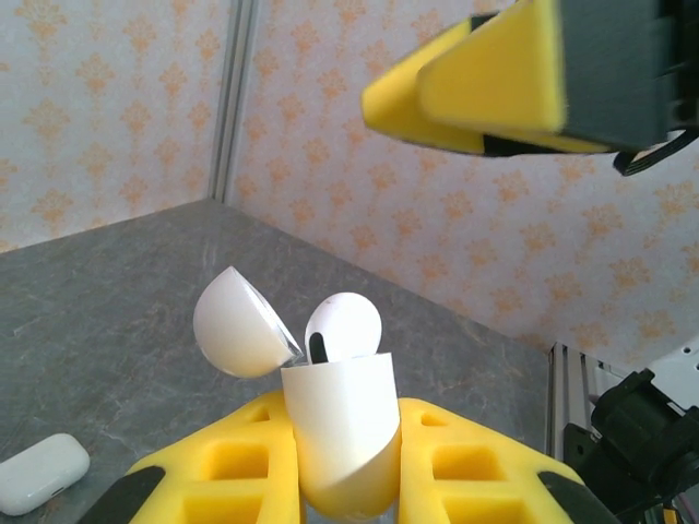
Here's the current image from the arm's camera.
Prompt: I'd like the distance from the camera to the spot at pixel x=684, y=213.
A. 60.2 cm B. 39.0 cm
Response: A.

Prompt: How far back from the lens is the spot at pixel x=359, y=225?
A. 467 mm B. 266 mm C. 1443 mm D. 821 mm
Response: D.

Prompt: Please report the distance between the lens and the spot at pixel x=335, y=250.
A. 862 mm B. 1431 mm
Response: A.

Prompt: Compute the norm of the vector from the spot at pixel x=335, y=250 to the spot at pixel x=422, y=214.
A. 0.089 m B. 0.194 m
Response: B.

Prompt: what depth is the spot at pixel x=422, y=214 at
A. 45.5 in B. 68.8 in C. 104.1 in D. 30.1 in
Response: D.

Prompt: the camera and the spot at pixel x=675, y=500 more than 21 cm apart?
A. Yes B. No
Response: A.

